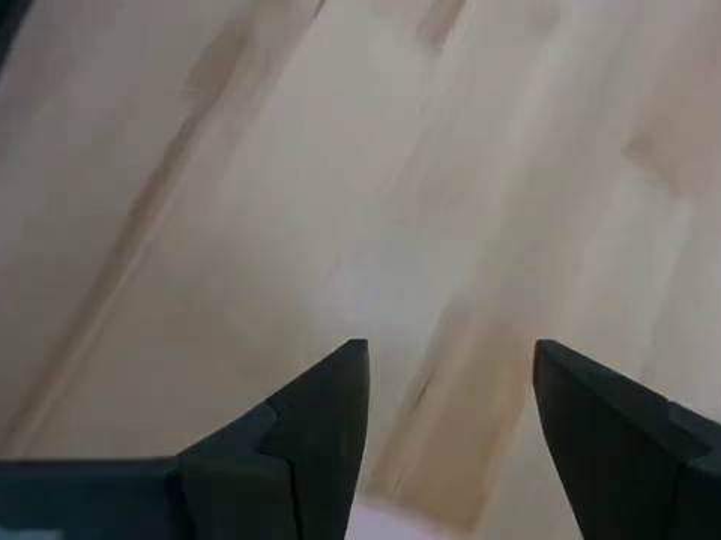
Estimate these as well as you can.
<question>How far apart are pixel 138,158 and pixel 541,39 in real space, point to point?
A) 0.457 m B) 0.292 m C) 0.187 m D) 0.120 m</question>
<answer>C</answer>
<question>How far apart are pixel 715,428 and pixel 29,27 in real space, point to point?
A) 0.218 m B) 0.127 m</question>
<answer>A</answer>
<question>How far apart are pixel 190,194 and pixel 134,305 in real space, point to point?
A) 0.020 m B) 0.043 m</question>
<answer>B</answer>
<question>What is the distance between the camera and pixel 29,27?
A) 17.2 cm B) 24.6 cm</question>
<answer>A</answer>
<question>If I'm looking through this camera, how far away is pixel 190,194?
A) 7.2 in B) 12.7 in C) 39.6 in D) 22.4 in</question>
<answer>A</answer>
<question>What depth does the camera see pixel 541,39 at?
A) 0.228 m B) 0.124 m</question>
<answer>A</answer>
